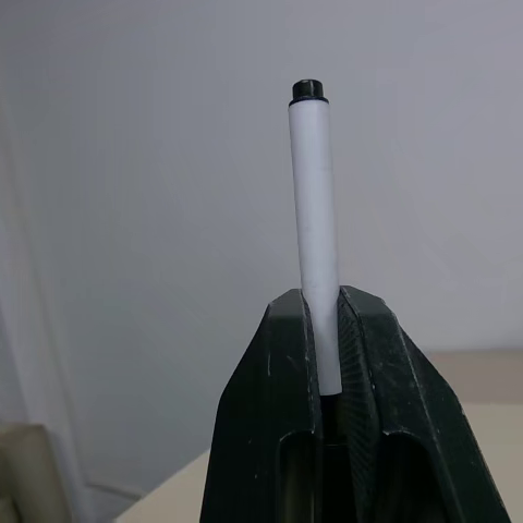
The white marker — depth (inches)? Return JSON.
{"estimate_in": 3.5}
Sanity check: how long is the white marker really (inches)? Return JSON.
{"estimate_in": 2.6}
